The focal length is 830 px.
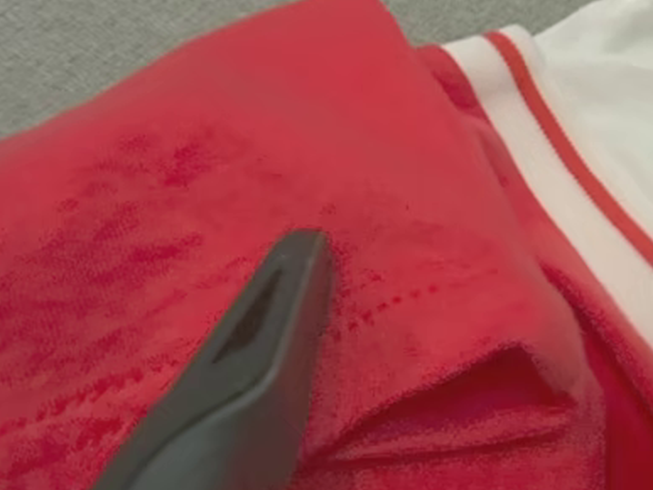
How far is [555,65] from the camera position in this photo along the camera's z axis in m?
0.166

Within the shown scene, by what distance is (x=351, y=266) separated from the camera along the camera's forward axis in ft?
0.342

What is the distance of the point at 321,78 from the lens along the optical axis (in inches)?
5.02

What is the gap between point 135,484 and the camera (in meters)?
0.072

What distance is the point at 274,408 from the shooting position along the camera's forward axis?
0.083 m

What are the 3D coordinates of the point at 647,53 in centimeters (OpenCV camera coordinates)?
(6.9, -4.2, 16.7)

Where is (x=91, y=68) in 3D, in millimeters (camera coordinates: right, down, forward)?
(-57, -44, 214)

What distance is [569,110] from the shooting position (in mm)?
161

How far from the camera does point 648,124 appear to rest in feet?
0.524

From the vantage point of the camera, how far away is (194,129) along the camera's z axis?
11.4 centimetres

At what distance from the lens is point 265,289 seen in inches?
3.60
